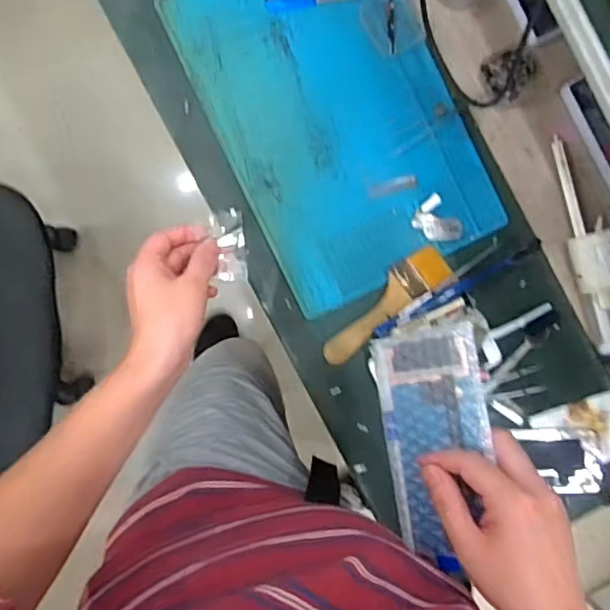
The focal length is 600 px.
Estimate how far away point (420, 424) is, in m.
0.454
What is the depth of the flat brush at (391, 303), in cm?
65.3
